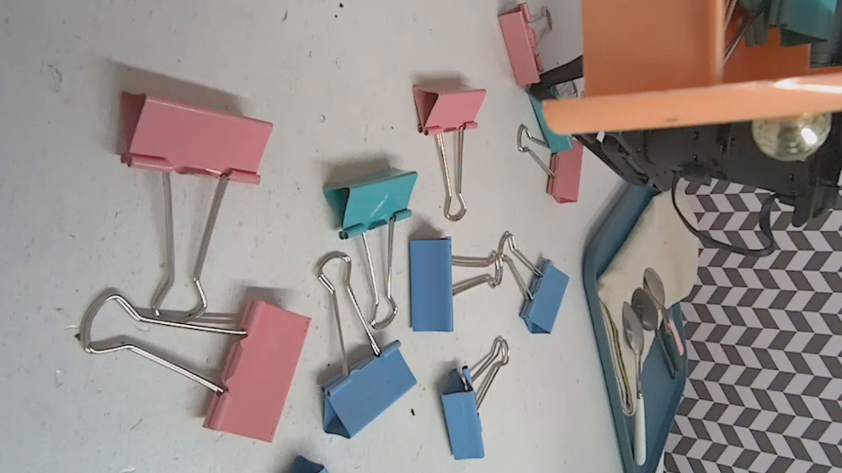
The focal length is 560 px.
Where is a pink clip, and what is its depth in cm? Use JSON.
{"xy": [180, 137], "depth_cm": 21.9}
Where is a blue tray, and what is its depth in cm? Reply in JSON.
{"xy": [663, 379], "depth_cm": 72.8}
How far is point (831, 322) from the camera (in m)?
0.731
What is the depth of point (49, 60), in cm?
19.4
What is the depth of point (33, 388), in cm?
18.9
